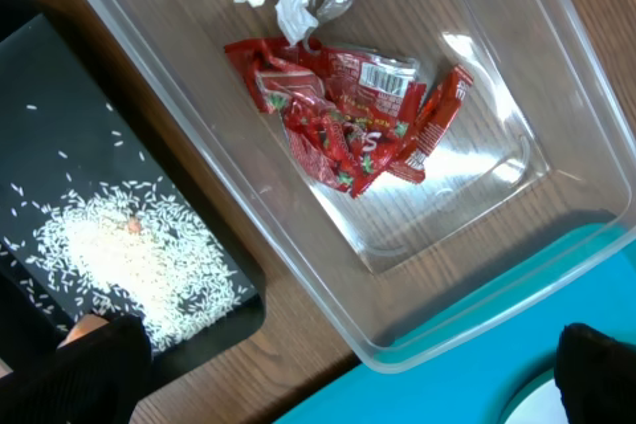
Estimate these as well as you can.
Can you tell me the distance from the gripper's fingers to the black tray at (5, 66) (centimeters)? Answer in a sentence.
Distance from the claw tips to the black tray at (5, 66) is estimated at 32.9 cm.

